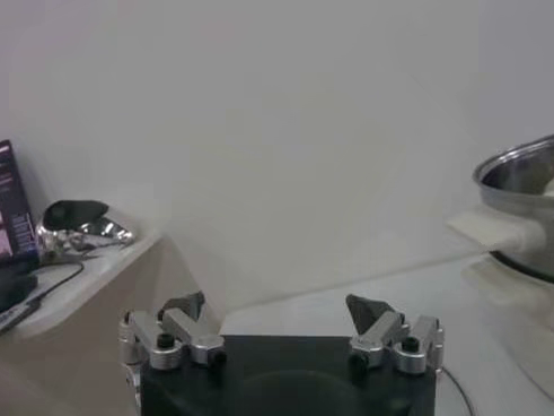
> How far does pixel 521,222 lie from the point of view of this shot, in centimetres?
31.1 centimetres.
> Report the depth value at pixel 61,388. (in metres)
0.865 metres.
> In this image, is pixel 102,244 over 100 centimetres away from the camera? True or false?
False.
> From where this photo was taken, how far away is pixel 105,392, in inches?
33.8 inches.
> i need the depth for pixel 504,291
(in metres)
0.340 metres.
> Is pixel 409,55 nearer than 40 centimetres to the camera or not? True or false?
False.
